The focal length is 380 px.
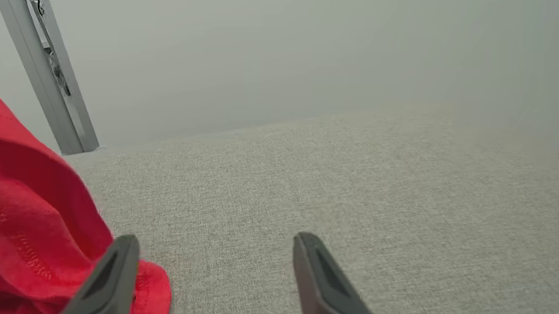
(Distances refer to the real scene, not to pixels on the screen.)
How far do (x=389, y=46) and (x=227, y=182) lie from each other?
1.561ft

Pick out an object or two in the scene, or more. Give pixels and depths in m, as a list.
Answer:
- grey metal post (40, 33): 0.573 m

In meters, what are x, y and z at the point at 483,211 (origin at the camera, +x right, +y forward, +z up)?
(0.125, 0.258, -0.034)

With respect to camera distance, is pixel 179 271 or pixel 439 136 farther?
pixel 439 136

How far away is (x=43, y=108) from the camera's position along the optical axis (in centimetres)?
61.5

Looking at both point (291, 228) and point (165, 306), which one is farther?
point (291, 228)

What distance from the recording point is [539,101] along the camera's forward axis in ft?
2.501

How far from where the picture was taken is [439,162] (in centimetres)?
31.5

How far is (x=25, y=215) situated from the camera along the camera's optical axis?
141 mm

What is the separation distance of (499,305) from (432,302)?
1.17 inches

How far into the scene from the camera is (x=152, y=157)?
0.355m

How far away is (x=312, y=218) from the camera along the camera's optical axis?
249 mm

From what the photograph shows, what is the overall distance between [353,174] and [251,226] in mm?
97

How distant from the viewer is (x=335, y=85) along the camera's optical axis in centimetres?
69.0

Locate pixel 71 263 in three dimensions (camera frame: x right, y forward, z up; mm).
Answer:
(-93, 155, -47)

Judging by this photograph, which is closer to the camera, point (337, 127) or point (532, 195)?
point (532, 195)

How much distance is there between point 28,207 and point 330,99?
0.599 m

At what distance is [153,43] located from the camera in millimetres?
609
